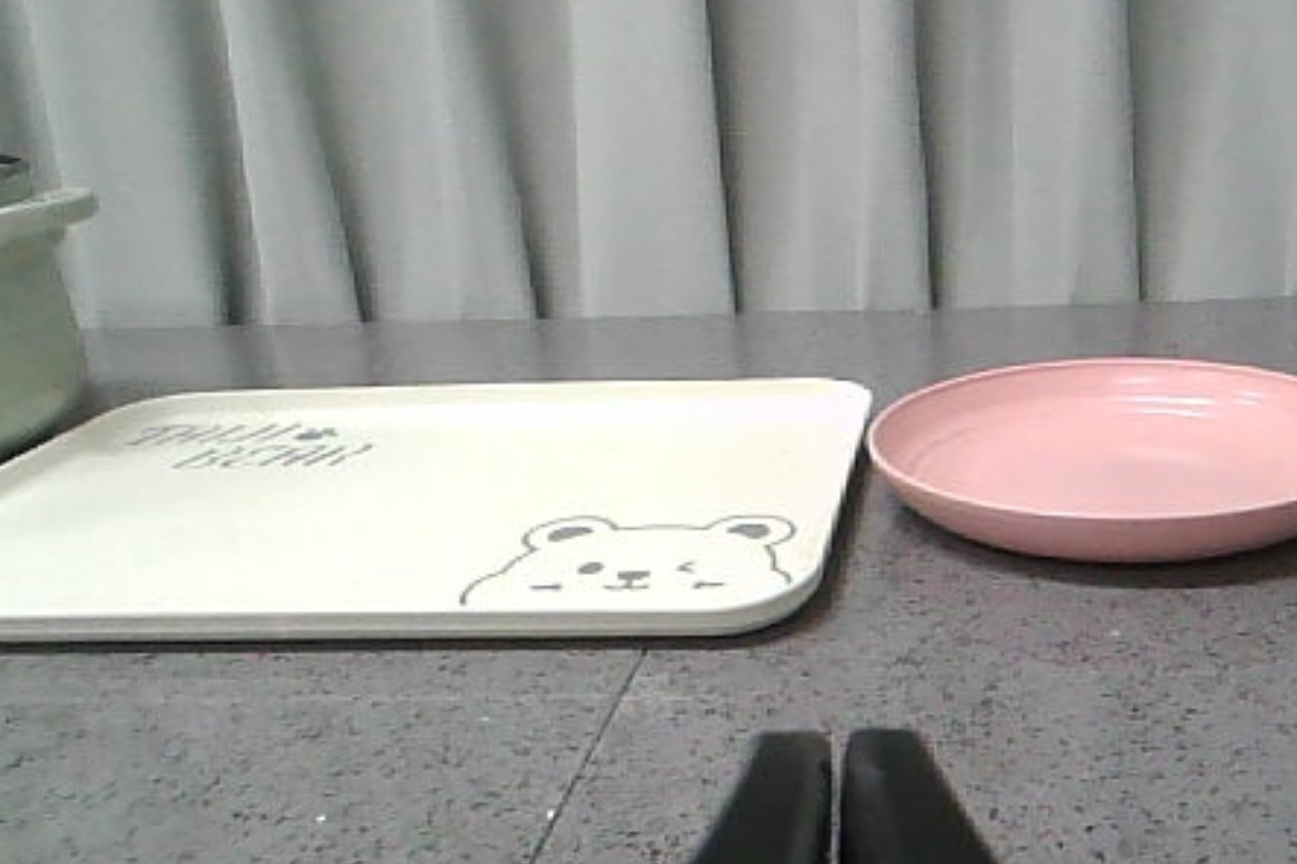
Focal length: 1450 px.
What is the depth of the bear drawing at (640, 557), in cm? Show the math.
Physical size ~ 9.7 cm
Opposite edges: (509, 564), (775, 550)
Size in the image = sqrt((775 - 509)**2 + (564 - 550)**2) = 266 px
Depth = focal length * physical size / size in the image = 1450 * 9.7 / 266 = 52.9 cm
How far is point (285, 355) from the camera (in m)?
0.88
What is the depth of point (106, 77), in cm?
92.8
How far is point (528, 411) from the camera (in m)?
0.71
